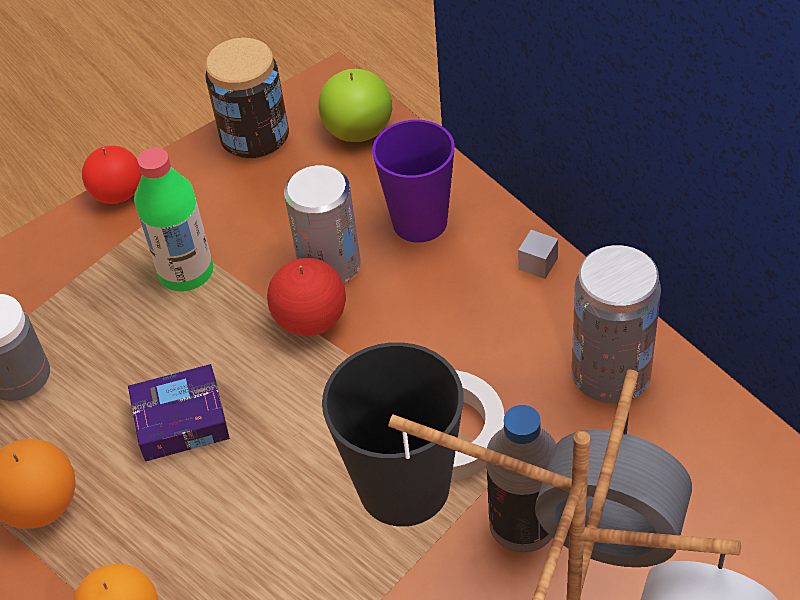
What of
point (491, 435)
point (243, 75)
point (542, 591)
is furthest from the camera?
point (243, 75)

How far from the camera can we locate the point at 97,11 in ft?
10.50

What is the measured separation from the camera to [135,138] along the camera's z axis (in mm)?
2917

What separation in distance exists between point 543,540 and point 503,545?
0.120ft

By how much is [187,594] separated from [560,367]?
419mm

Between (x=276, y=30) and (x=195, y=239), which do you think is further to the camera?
(x=276, y=30)

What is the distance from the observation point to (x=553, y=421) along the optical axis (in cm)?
131.8

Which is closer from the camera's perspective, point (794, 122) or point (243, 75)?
point (794, 122)

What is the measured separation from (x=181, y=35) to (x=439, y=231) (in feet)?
5.95

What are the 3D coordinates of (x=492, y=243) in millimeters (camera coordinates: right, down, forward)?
(98, -60, 1468)

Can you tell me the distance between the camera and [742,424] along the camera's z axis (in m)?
1.30

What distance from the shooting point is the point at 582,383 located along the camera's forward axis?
51.95 inches

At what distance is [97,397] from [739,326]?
2.360 ft

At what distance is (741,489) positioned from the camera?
1.26 m

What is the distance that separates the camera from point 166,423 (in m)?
1.31

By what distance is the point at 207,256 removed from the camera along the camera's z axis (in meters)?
1.45

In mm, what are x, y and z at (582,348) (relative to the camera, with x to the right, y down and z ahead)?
(169, 45, 1280)
